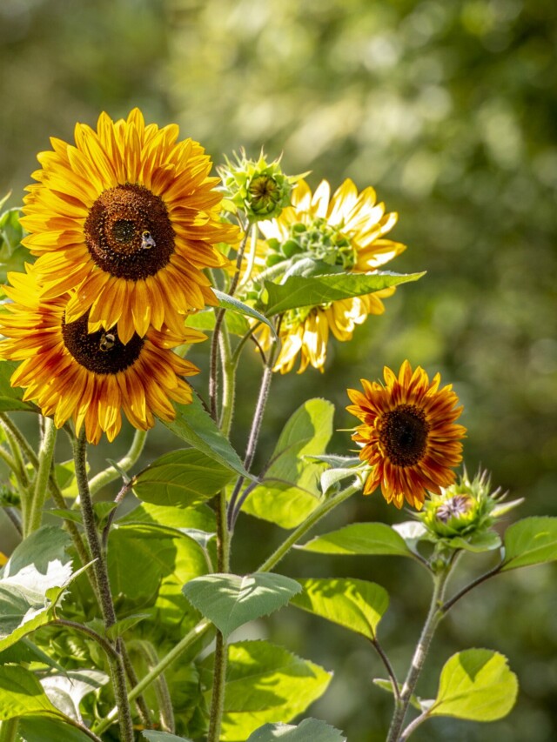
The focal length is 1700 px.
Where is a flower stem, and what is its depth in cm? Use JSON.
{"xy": [419, 654], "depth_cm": 112.8}
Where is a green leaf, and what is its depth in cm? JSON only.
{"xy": [329, 289], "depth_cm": 101.2}
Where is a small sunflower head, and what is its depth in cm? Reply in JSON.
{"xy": [464, 511], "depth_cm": 118.1}
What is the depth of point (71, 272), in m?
0.985
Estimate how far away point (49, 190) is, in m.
0.991
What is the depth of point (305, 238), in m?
1.168
